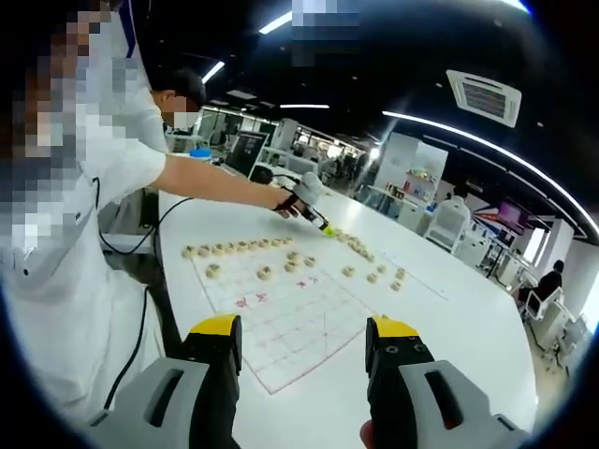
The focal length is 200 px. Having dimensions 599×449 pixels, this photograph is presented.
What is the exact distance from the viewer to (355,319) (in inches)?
12.15

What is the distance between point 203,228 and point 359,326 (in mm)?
403

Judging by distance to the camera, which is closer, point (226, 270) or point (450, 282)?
point (226, 270)

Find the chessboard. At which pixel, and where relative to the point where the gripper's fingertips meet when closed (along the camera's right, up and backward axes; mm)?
(309, 327), offset (-1, -93, -143)

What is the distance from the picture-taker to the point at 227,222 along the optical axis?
1.695 feet

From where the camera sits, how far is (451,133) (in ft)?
10.626

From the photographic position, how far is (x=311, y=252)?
496 millimetres

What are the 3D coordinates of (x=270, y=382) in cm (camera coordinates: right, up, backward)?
(-3.6, -17.5, -17.4)

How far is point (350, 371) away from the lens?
20.8 centimetres

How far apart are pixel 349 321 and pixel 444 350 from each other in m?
0.215

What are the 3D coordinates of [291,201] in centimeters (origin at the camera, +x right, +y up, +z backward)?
(-2.9, 7.2, -52.4)

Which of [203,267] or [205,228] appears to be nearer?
[203,267]

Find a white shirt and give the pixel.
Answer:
(84,187)

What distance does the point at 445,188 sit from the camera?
4.080 metres

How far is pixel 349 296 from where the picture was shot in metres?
0.364

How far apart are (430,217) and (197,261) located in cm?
338.8

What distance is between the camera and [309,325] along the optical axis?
27.5 cm

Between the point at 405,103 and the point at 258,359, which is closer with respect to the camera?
the point at 258,359

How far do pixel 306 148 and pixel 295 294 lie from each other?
16.870ft
